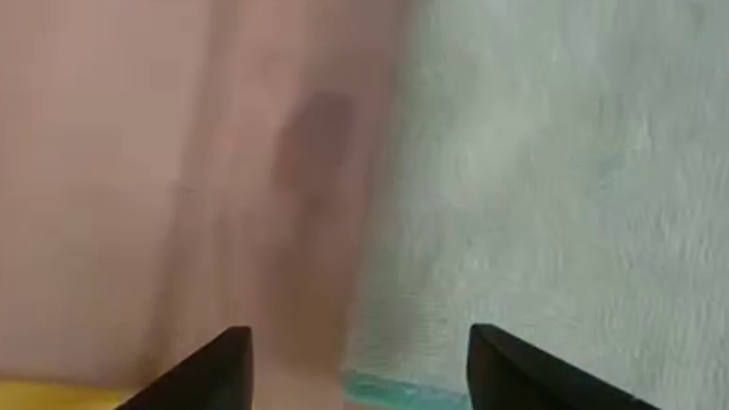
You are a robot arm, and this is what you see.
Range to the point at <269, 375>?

Looks like 13.6 centimetres.

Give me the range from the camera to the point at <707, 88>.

It's 15.7 centimetres away.

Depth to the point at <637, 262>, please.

Its depth is about 14.9 centimetres.

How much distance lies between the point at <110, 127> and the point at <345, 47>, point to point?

They're about 6.0 centimetres apart.

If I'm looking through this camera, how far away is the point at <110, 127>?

Its depth is about 14.0 centimetres.

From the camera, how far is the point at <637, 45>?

It's roughly 15.7 centimetres from the lens.

